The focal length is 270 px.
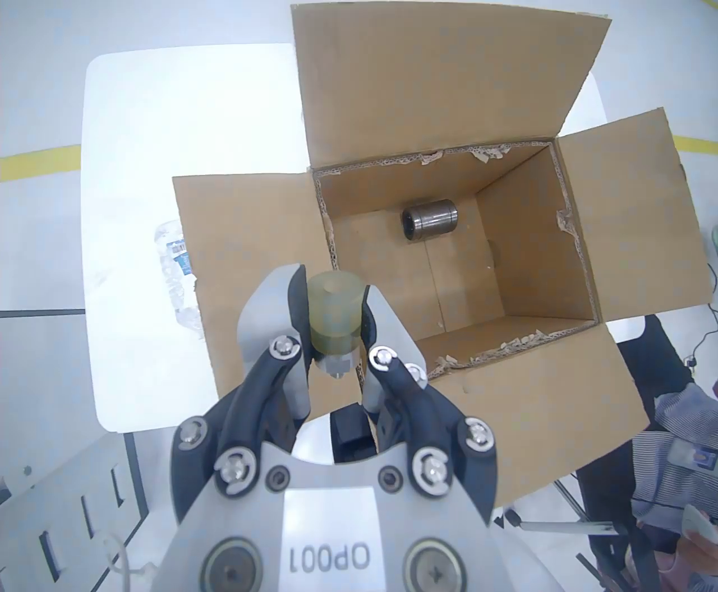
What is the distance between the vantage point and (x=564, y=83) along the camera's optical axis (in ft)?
0.802

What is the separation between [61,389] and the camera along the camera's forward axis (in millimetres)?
614

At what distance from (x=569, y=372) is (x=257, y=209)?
0.358 meters

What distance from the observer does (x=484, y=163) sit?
0.324 metres

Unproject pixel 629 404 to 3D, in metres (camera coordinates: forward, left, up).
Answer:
(0.268, -0.315, -0.123)

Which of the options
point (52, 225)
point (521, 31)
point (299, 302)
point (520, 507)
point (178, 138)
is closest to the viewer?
point (299, 302)

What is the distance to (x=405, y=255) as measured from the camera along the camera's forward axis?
1.434 feet

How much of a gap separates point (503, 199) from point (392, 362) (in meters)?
0.423

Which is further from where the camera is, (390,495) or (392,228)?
(392,228)

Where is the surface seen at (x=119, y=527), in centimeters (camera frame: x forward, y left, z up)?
(74.6, 68.3, -72.8)

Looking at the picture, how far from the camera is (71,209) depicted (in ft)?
2.973

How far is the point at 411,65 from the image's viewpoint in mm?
212

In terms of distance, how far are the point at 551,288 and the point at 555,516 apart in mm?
1442

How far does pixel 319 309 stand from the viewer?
114 mm

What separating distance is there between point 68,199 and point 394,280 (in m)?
1.220

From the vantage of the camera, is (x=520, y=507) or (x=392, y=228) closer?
(x=392, y=228)

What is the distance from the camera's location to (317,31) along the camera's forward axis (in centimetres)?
18.1

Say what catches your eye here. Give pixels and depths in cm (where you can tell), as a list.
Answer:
- dark metal sleeve (428,223): 39.2 cm
- crumpled clear bottle (173,271)
- desk (129,140): 38.9 cm
- pale yellow cylinder (336,320): 11.4 cm
- open cardboard box (627,223): 28.2 cm
